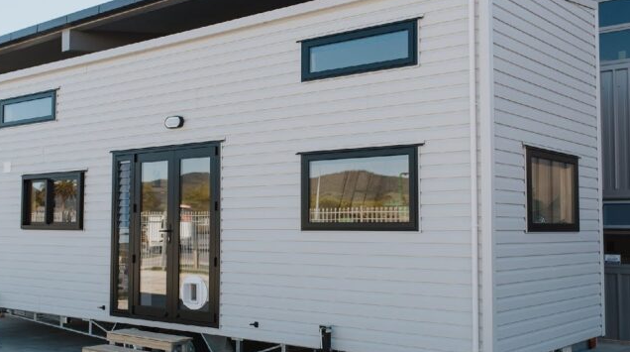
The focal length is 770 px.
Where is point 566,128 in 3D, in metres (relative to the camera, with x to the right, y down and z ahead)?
(2.25, -0.43, 7.01)

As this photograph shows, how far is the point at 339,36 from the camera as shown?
262 inches

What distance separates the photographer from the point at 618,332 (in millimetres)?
9300

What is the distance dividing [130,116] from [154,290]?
189 cm

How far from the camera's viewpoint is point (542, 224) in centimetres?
648

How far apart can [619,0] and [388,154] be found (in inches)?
191

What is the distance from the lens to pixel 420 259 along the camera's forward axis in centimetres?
606

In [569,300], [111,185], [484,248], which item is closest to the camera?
[484,248]

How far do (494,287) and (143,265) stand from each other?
12.9ft

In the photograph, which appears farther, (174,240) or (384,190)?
(174,240)

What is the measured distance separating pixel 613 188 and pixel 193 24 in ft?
24.5

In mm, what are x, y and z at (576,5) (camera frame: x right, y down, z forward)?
(2427, -1586, 7273)

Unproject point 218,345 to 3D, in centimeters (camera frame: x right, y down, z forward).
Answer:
(-94, 165, 747)

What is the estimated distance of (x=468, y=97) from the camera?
232 inches

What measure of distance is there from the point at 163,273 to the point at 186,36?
2.43 m

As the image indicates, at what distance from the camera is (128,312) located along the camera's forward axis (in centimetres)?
811

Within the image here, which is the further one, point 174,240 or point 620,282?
point 620,282

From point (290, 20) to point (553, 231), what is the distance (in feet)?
9.70

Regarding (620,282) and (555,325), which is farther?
(620,282)

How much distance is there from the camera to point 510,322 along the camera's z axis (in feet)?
19.3

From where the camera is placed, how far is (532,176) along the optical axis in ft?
21.1

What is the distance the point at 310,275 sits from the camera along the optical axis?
21.9 ft

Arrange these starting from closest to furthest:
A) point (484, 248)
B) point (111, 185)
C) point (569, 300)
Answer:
point (484, 248) < point (569, 300) < point (111, 185)
